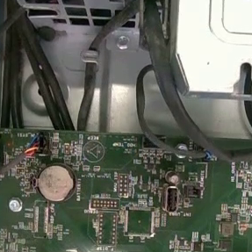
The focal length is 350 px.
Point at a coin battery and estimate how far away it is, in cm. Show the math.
Location: (56, 181)
Edges: (37, 183), (75, 183)
Span in the image = 75 - 37 = 38 px
True span ≈ 2.2 cm
Distance = focal length × true span / span in the image = 350 × 2.2 / 38 = 20.3 cm
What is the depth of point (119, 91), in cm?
21.5
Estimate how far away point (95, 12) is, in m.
0.186
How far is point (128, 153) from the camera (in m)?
0.201
